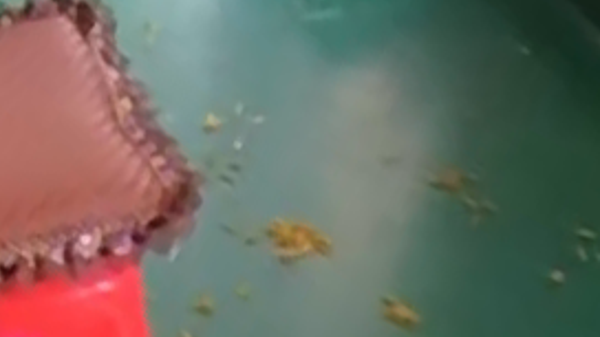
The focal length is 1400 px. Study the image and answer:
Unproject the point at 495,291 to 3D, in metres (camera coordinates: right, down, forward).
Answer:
(0.236, 0.149, 1.698)

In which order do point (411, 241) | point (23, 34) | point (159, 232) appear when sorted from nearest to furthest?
point (159, 232), point (23, 34), point (411, 241)

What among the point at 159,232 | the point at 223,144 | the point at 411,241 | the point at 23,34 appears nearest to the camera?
the point at 159,232

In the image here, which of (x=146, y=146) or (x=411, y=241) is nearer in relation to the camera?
(x=146, y=146)

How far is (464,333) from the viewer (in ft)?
5.392

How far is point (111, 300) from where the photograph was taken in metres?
1.082

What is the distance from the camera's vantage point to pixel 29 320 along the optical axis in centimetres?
108.5

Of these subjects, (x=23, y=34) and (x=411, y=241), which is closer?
(x=23, y=34)

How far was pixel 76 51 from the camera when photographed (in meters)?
1.143

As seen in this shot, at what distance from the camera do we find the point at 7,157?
1037 mm

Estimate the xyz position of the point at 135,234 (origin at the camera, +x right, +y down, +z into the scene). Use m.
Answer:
(-0.117, 0.047, 0.992)

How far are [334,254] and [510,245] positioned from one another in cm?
22.6

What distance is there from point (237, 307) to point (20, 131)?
60.6cm

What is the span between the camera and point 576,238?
6.029 ft

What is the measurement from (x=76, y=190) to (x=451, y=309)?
769 mm

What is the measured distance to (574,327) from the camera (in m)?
1.656

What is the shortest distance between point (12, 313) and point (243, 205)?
726mm

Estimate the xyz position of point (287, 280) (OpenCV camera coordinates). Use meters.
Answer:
(-0.015, 0.135, 1.685)

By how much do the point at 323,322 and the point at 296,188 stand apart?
1.071 ft

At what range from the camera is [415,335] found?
1.649 meters

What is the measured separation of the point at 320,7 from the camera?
2200 millimetres

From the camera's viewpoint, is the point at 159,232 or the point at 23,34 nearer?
the point at 159,232

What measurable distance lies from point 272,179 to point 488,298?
0.384 meters
